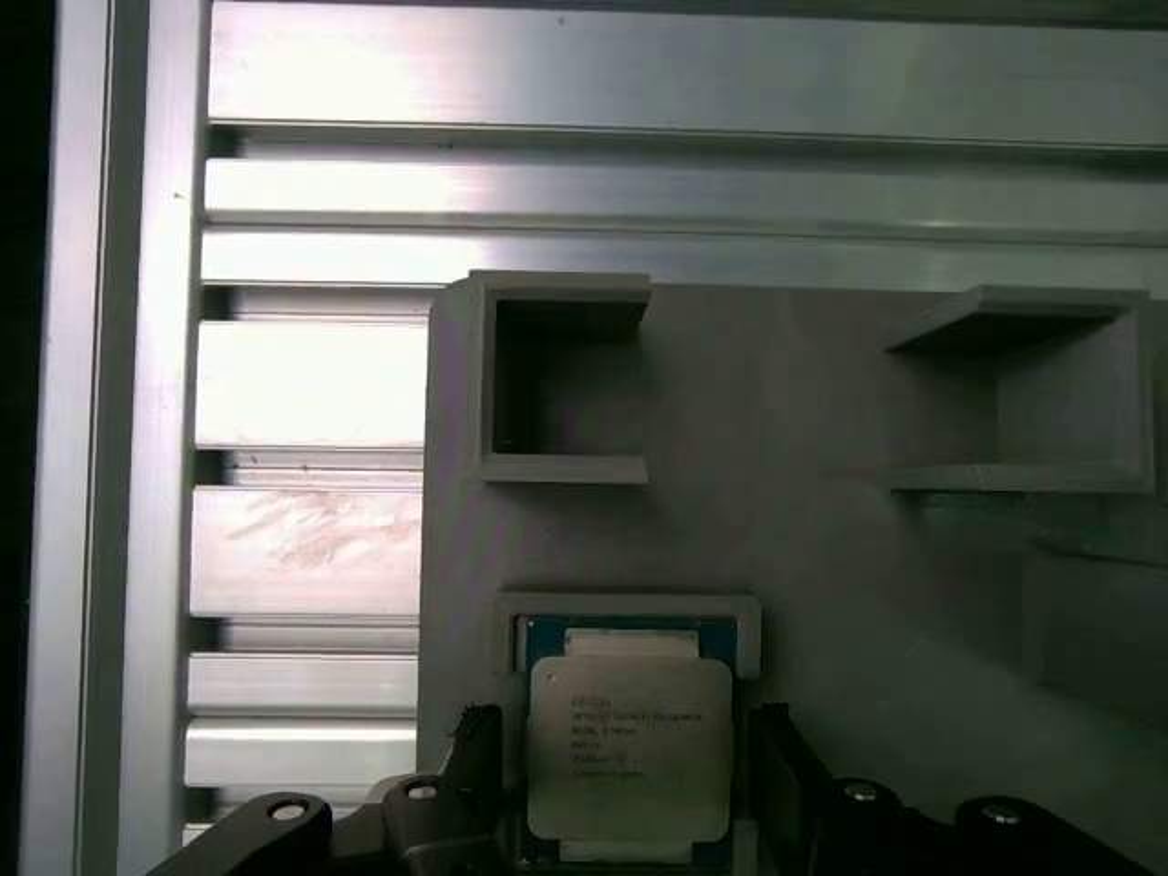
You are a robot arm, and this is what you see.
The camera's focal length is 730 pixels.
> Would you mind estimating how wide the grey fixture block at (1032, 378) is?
Approximately 4.7 centimeters.
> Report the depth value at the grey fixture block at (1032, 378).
Maybe 15.7 centimeters.
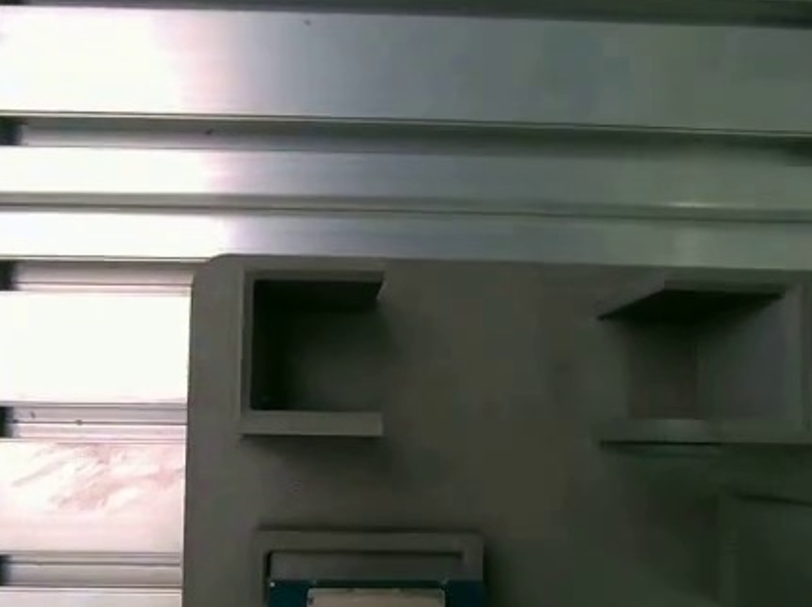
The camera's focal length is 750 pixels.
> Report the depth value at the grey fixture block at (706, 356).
Maybe 19.3 centimeters.
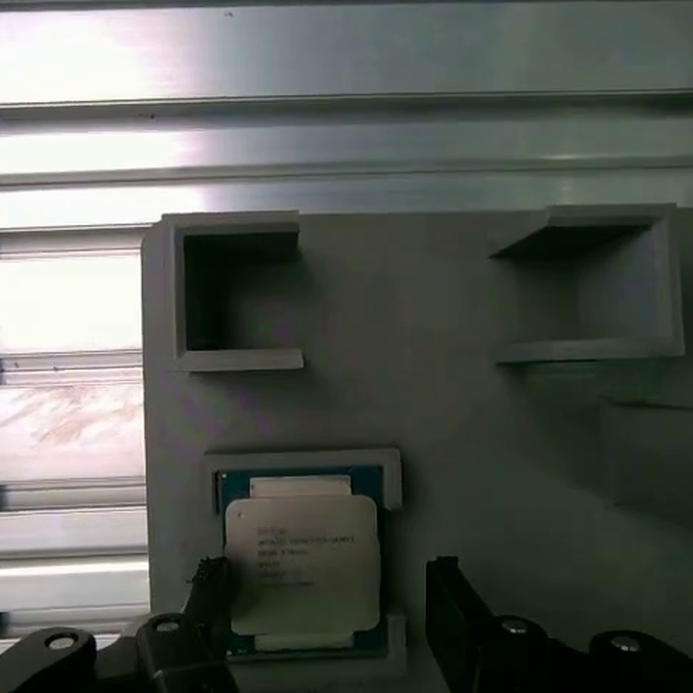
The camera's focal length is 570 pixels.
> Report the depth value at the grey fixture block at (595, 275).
Maybe 16.6 centimeters.
